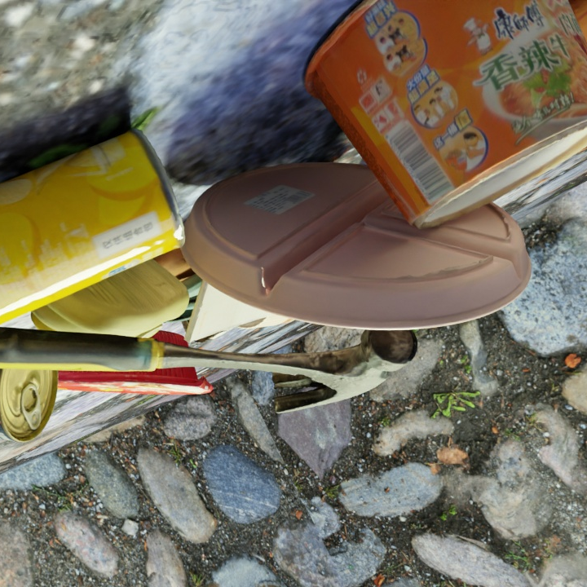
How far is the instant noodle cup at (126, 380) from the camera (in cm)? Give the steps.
Endpoints: (57, 386), (212, 386)
Actual size ≈ 17.3 cm
Size in pixels = 212 − 57 = 155 px
Focal length ≈ 750 px
Distance = focal length × actual size ÷ size in pixels = 750 × 17.3 ÷ 155 = 83.7 cm
